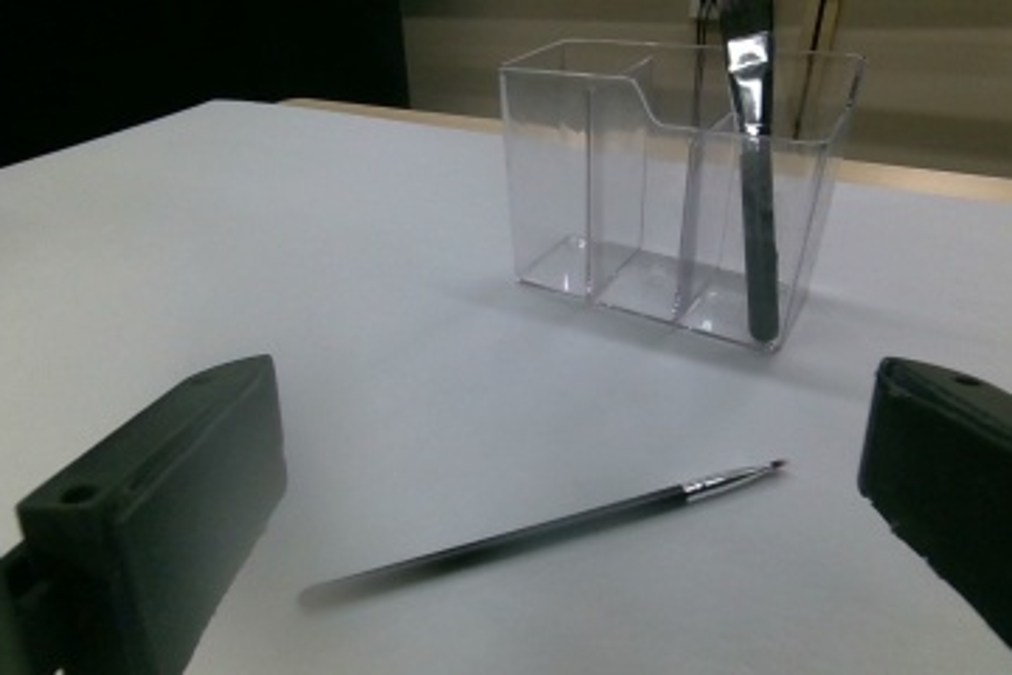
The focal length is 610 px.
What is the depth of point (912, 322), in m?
0.25
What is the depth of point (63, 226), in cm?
39.8
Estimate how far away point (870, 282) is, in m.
0.28
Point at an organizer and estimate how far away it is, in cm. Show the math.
Location: (628, 147)
Edge pixels: (507, 127), (823, 206)
Size in pixels = √((823 - 507)² + (206 - 127)²) = 326 px
True size ≈ 12.5 cm
Distance from the camera = focal length × true size / size in pixels = 610 × 12.5 / 326 = 23.4 cm
